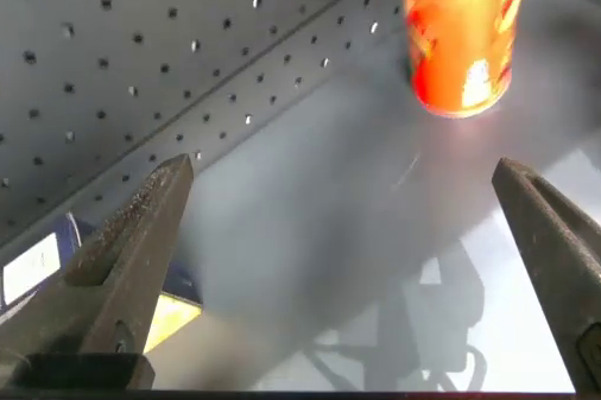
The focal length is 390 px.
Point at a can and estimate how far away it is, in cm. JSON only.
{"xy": [461, 4], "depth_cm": 19.5}
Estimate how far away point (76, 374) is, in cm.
6.3
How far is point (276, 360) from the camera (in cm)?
23.0
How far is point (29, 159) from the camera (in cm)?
24.1
